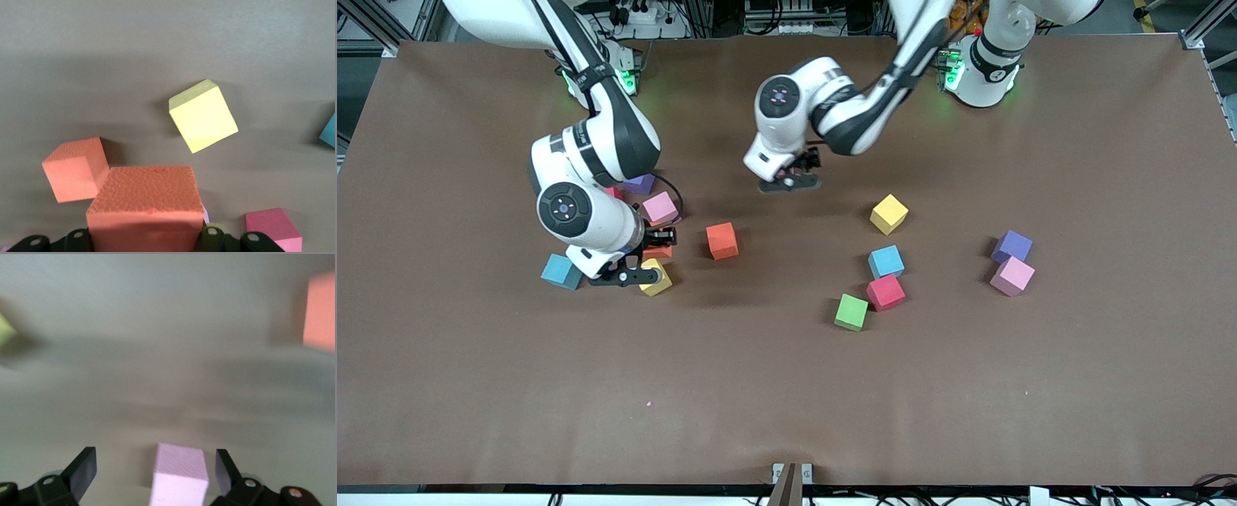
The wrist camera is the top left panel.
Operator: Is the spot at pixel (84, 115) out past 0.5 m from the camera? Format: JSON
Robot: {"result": false}
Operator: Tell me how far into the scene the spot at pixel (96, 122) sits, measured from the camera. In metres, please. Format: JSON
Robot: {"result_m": 0.316}
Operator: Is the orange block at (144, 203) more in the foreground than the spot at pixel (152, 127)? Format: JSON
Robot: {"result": true}
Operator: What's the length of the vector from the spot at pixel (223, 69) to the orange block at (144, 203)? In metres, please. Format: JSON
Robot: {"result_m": 0.224}
